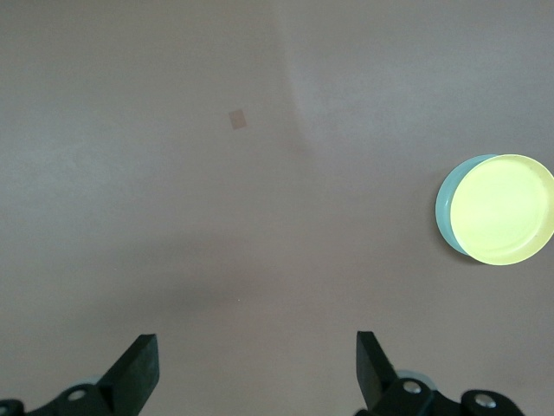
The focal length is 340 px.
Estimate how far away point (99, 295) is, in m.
0.608
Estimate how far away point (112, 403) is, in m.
0.112
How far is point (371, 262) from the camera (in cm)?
60.0
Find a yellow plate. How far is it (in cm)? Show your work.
Location: (503, 201)
Edge pixels: (502, 155), (502, 264)
Span in the image = 264 - 155 = 109 px
Physical span ~ 18.7 cm
Distance from the camera = focal length * physical span / span in the image = 340 * 18.7 / 109 = 58.3 cm
